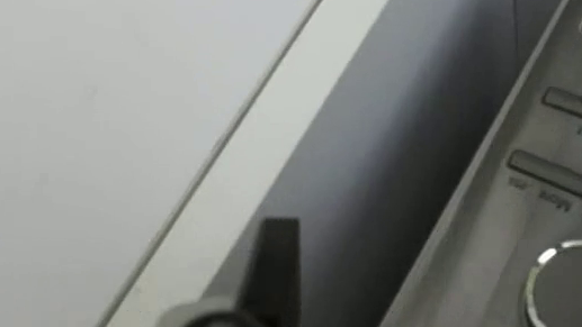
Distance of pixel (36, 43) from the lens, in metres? That's 0.269 metres.
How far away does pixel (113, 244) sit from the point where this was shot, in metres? Roughly 0.231 metres.
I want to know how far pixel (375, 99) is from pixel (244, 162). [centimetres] Approximately 5.3 centimetres.
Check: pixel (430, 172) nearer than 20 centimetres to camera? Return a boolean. false
